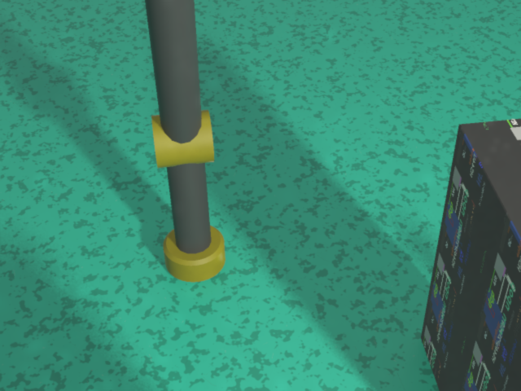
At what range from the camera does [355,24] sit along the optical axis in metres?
1.361

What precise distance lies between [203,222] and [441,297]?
0.897 ft

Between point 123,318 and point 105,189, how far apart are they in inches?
8.84

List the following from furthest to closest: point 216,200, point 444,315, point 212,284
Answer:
point 216,200
point 212,284
point 444,315

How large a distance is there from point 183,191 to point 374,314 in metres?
0.249

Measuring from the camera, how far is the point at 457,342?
0.729 meters

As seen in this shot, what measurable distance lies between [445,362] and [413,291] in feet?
0.470

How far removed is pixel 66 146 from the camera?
112.1 cm

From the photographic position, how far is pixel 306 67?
1264 mm

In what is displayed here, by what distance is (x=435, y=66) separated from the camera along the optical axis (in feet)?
4.129

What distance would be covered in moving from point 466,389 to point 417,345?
13.1 centimetres

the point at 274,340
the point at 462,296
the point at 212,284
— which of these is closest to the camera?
the point at 462,296

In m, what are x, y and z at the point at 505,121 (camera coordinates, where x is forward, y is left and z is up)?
(0.670, -0.205, 0.062)

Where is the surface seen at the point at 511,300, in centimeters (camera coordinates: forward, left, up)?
(59.2, -18.6, -7.8)

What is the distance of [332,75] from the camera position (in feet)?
4.083

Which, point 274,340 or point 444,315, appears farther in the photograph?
point 274,340

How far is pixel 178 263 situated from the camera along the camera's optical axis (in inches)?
35.52

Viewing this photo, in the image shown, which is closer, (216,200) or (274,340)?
(274,340)

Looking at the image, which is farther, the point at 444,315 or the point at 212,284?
the point at 212,284

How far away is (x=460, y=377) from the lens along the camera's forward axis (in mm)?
732

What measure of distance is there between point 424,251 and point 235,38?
555mm

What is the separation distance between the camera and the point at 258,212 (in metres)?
1.011

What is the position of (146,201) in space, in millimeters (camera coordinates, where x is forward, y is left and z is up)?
(1030, 146, -8)
